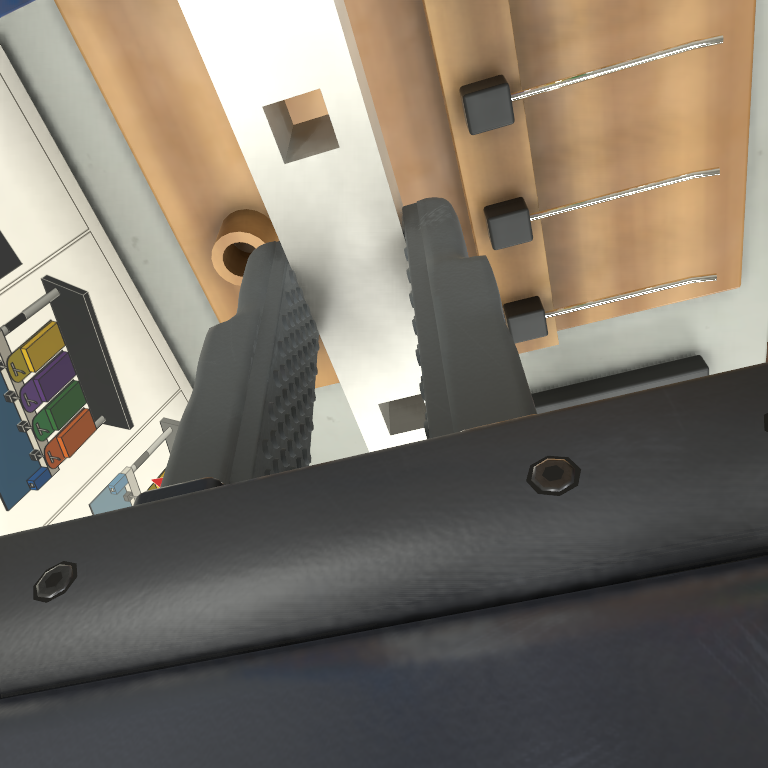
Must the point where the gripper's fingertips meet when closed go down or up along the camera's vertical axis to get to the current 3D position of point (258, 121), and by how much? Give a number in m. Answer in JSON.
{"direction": "up", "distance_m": 0.019}

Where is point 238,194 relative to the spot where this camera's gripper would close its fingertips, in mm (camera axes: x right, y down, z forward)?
(-62, -61, 167)

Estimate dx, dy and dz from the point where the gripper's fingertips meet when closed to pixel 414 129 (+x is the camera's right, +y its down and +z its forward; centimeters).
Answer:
(1.9, -8.5, 15.1)

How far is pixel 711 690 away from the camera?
4.4 cm

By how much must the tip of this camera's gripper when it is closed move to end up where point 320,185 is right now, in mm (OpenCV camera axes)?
(-7, -10, -23)

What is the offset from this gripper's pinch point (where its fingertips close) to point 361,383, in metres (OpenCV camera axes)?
(0.000, 0.028, 0.007)

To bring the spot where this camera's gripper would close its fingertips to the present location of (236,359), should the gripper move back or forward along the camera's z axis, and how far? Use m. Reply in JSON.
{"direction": "back", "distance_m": 0.038}

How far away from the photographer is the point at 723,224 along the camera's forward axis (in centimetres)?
33.7

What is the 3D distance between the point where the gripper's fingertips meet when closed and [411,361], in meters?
0.03

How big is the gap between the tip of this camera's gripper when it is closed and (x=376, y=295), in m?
0.01

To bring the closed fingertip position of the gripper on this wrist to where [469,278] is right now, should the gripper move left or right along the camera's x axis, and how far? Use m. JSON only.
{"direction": "right", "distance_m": 0.020}

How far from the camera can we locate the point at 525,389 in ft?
0.30

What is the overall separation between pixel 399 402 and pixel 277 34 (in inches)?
3.69

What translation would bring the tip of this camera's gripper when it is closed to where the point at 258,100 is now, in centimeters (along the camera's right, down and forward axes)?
(-1.6, -2.2, -3.3)

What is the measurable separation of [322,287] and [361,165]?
0.03m

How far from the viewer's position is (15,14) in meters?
0.28

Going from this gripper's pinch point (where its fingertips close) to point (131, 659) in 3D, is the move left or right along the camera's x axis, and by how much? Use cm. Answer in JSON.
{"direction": "left", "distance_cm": 1.6}

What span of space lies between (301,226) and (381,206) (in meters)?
0.02

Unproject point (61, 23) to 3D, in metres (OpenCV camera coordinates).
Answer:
(-0.132, -0.148, 0.282)

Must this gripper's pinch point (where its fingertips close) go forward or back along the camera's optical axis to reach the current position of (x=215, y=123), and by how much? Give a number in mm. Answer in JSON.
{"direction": "forward", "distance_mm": 147}
